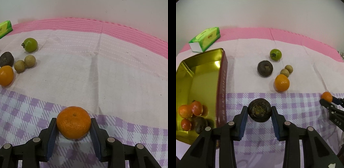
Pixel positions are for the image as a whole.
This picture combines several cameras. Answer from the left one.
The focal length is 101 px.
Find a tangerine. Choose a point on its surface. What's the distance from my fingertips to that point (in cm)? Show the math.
Where the fingertips would meet: at (73, 122), depth ~ 12.9 cm
Tangerine: at (74, 122), depth ~ 10.0 cm
Forward = object depth - fingertip depth = 10.0 - 12.9 = -2.9 cm
Right of the fingertips ~ 0.0 cm
Down from the fingertips ~ -0.8 cm
Distance = sqrt(forward**2 + right**2 + down**2) = sqrt((-2.9)**2 + 0.0**2 + (-0.8)**2) = 3.0 cm
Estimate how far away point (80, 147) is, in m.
0.110
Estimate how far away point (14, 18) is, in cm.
36.6
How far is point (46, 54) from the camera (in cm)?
20.6
